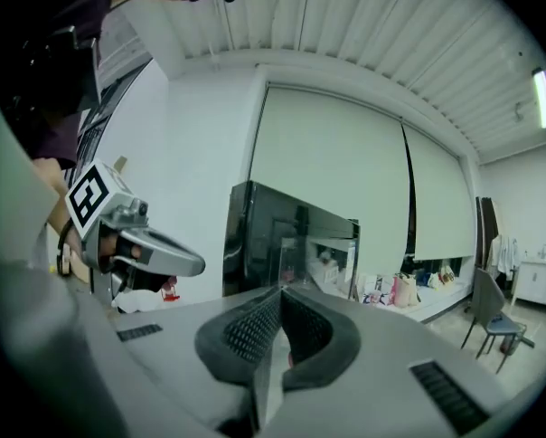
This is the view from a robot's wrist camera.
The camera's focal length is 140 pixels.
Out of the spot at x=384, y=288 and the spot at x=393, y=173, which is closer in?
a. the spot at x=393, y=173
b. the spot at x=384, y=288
b. the spot at x=384, y=288
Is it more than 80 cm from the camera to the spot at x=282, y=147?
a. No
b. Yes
b. Yes
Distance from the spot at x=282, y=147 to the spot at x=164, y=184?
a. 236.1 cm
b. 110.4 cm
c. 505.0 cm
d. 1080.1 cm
b. 110.4 cm
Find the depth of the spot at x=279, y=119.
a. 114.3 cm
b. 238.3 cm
a. 114.3 cm
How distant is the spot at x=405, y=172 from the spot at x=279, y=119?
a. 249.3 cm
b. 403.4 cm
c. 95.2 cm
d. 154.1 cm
d. 154.1 cm
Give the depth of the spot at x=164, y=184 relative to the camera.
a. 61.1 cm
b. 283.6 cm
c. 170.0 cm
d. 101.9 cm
d. 101.9 cm
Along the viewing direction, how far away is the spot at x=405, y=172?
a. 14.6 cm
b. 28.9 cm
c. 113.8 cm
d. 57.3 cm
c. 113.8 cm
